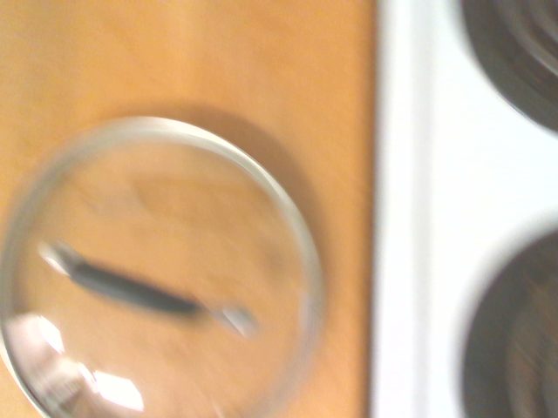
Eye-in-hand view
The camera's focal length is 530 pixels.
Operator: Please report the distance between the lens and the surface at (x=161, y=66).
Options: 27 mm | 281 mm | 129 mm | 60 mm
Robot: 281 mm
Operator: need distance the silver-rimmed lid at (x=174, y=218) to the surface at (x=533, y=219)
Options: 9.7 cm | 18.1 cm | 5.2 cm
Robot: 18.1 cm
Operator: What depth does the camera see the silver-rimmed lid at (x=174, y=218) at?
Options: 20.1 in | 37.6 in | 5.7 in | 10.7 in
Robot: 10.7 in
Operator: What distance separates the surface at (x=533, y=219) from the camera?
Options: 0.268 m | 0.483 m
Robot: 0.268 m
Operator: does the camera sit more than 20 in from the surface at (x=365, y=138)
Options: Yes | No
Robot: No
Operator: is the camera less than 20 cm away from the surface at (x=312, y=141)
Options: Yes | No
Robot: No
